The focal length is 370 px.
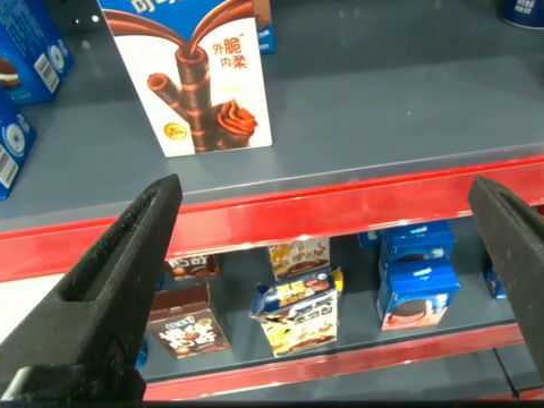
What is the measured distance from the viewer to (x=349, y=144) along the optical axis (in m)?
0.259

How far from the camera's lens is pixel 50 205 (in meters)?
0.258

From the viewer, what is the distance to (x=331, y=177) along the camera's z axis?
243 millimetres

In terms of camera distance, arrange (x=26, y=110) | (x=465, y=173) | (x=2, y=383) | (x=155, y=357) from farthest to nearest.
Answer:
(x=155, y=357) > (x=26, y=110) > (x=465, y=173) > (x=2, y=383)

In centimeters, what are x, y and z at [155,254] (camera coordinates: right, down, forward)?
(-3.2, 1.4, 10.5)

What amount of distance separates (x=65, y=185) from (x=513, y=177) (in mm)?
304

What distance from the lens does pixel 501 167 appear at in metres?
0.227

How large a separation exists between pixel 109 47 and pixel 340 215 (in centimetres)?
30.7

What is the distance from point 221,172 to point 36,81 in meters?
0.199

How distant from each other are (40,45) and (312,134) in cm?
25.6

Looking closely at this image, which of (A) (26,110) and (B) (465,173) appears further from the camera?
(A) (26,110)

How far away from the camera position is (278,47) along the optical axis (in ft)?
1.175

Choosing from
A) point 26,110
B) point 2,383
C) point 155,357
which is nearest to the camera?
point 2,383

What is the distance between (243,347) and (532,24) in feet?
1.780

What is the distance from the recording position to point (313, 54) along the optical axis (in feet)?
1.120

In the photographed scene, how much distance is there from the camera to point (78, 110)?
0.326 m

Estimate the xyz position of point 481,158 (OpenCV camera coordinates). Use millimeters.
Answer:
(135, -30, 230)

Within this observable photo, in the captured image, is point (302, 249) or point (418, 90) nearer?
point (418, 90)

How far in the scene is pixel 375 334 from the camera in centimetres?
55.8

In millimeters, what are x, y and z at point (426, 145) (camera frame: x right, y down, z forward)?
(106, -40, 247)

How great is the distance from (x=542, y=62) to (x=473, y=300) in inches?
15.85

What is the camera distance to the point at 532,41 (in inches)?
12.51
